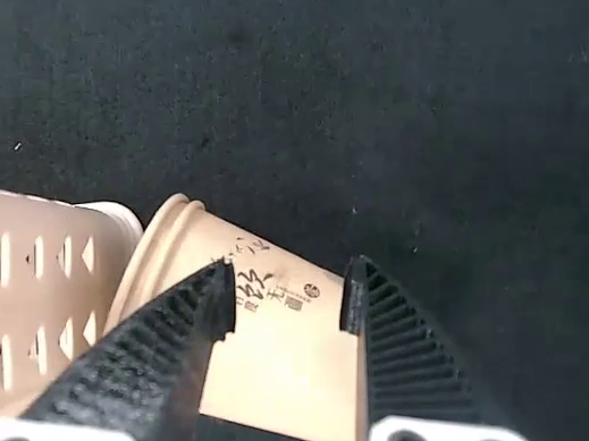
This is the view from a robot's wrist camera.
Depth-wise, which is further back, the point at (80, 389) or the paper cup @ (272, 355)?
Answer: the paper cup @ (272, 355)
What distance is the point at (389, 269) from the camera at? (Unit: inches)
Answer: 8.3 in
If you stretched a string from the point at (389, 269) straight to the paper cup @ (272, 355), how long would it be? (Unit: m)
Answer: 0.068 m
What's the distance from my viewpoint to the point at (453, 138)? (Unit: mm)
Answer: 206 mm
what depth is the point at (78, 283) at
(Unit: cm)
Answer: 16.6 cm
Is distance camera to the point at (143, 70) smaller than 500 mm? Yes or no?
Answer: yes
